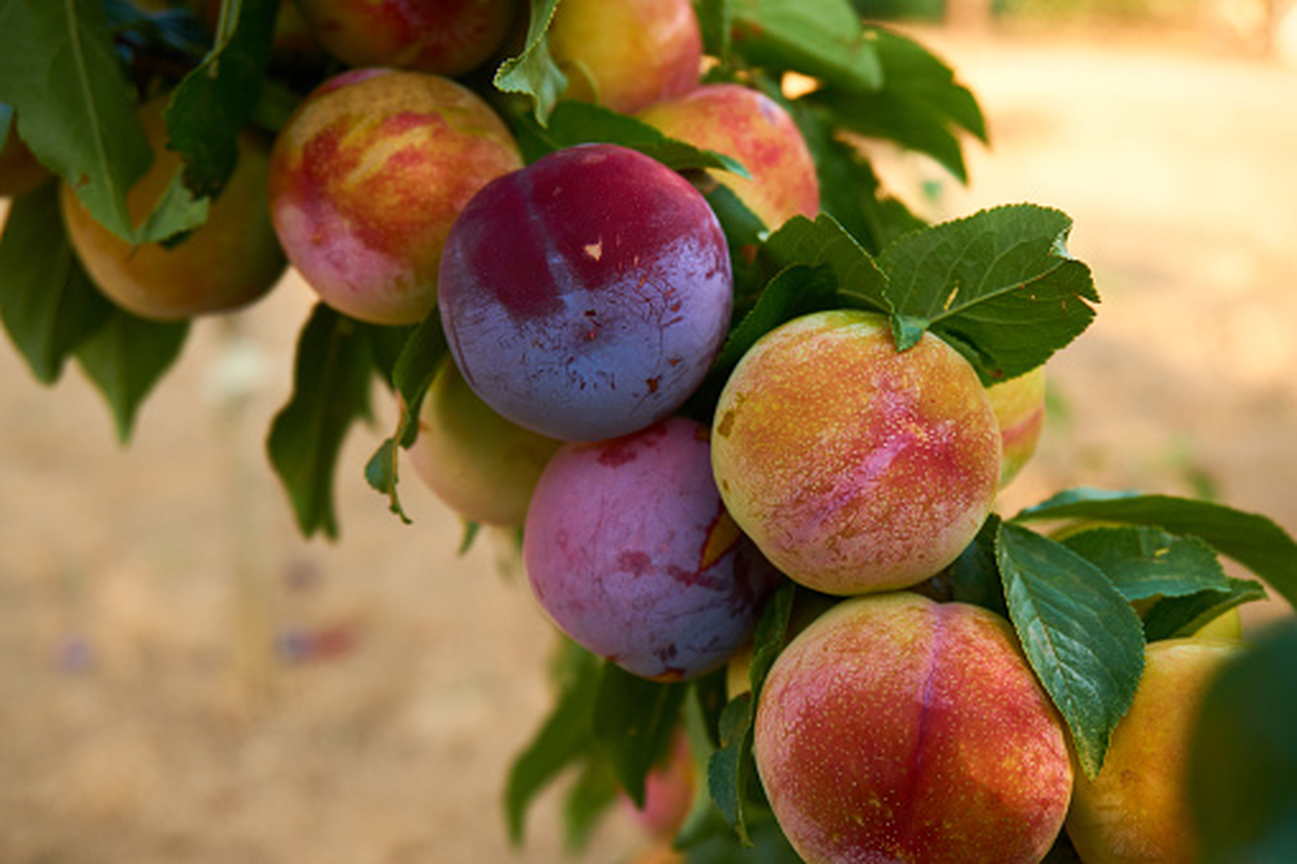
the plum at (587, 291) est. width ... 5.3 cm
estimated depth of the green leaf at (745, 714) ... 34.2 cm
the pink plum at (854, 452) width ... 5.1 cm
